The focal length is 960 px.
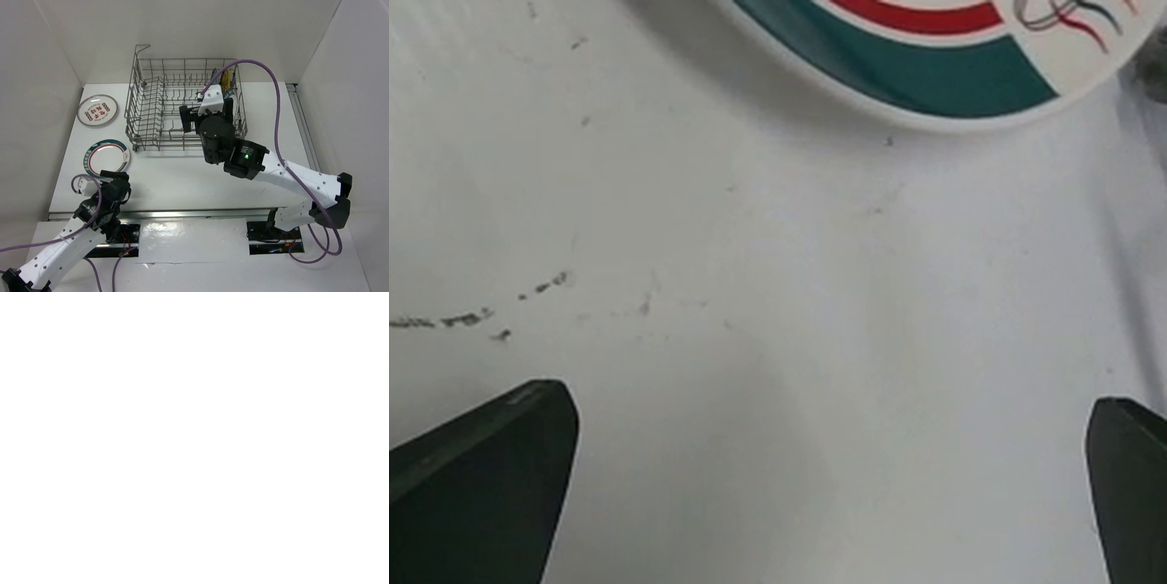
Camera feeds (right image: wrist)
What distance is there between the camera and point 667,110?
0.191 meters

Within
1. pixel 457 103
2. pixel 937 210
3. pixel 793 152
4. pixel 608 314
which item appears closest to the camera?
pixel 457 103

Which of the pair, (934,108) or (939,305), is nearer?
(934,108)

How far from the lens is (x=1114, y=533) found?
0.428 ft

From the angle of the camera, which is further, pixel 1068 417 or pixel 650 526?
pixel 1068 417

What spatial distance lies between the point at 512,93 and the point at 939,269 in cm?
11.5

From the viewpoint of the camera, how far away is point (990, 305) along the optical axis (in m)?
0.254

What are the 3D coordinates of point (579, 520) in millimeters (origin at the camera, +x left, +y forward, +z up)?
(39, 191, -45)

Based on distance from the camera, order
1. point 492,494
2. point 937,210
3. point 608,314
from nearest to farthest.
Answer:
point 492,494 → point 608,314 → point 937,210

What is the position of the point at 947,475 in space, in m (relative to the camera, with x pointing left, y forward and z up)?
(-0.045, 0.252, -0.049)

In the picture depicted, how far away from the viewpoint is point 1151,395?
1.002 ft

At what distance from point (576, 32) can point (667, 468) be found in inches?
3.47

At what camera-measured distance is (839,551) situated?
0.233 metres

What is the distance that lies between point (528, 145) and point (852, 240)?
79 mm

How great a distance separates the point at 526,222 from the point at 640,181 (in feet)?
0.079

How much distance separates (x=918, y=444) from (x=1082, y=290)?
0.075 metres

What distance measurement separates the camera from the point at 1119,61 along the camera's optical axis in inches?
9.32

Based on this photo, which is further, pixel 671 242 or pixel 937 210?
pixel 937 210

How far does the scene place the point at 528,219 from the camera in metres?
0.178

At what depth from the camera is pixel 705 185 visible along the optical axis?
198mm

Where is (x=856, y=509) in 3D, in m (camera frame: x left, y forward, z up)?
(-0.020, 0.234, -0.054)

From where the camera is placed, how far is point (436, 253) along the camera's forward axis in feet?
0.555
